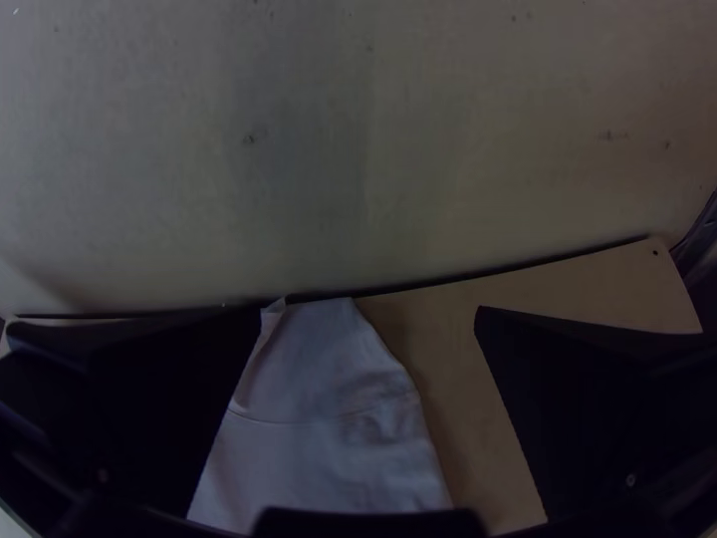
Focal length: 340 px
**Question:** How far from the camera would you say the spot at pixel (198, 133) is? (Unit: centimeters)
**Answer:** about 19.4 cm

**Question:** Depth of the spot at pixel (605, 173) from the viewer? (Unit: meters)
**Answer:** about 0.225 m

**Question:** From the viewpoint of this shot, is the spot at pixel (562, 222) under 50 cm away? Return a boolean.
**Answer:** true

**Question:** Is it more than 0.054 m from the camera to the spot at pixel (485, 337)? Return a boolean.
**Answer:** true

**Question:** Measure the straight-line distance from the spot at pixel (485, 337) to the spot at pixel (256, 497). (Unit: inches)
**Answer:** about 10.7 in

